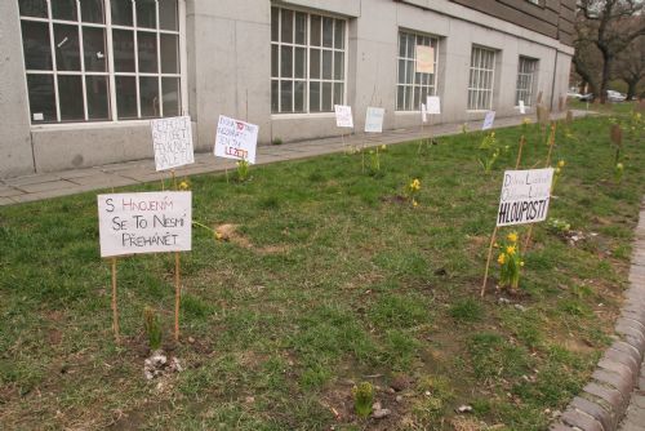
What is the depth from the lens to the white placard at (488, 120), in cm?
979.7
